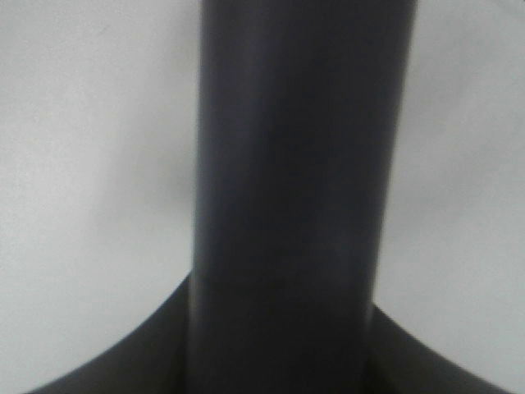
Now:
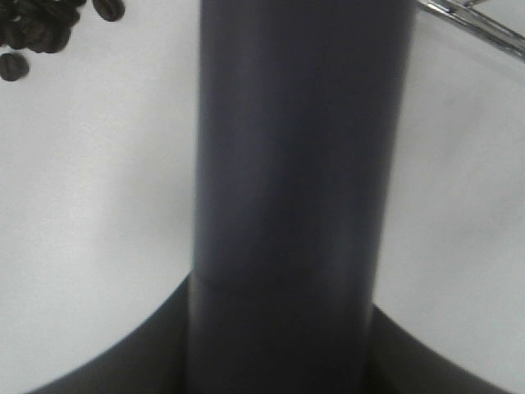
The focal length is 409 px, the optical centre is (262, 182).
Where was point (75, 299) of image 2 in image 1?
[12, 178]
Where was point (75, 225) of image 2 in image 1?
[13, 100]
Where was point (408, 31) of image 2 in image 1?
out of view
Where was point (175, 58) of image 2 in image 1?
out of view
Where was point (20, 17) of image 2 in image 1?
out of view
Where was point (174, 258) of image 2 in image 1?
[114, 143]
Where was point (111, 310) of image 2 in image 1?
[51, 193]
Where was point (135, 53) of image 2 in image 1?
out of view
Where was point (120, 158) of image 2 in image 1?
[59, 32]
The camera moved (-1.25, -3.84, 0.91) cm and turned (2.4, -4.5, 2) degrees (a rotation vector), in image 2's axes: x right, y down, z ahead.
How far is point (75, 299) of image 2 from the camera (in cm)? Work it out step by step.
Match in image 1: (12, 178)
Lens distortion: small
With the camera's turn undone = (12, 178) rotated by (-2.4, 4.5, -2) degrees = (54, 203)
Shift in y = 203 − 299 = -96 px
Pixels from centre = 203 − 182 = 21 px
Depth = (focal length × move down − pixels from centre × move ahead) / shift = (409 × (-3.84) − 21 × 0.91) / (-96) = (-1570.56 − 19.11) / (-96) = -1589.67 / (-96) = 16.6 cm
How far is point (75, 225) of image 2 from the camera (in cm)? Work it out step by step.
Match in image 1: (13, 100)
Lens distortion: small
With the camera's turn undone = (13, 100) rotated by (-2.4, 4.5, -2) degrees = (54, 129)
Shift in y = 129 − 225 = -96 px
Pixels from centre = 129 − 182 = -53 px
Depth = (focal length × move down − pixels from centre × move ahead) / shift = (409 × (-3.84) − (-53) × 0.91) / (-96) = (-1570.56 − (-48.23)) / (-96) = -1522.33 / (-96) = 15.9 cm
